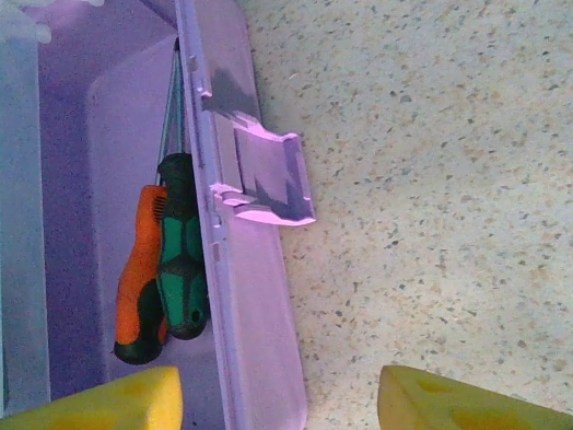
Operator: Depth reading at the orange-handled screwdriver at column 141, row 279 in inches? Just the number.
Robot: 9.1
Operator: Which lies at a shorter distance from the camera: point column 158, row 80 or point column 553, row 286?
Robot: point column 553, row 286
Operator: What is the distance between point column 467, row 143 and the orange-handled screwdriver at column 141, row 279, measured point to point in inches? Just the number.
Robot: 7.0
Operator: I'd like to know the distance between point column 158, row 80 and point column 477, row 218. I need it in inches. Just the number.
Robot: 8.3
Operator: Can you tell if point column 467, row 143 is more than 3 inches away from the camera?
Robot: yep
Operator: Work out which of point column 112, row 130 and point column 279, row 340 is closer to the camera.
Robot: point column 279, row 340
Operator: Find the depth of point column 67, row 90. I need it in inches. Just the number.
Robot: 11.5
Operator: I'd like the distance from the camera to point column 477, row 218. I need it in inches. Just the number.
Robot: 7.3
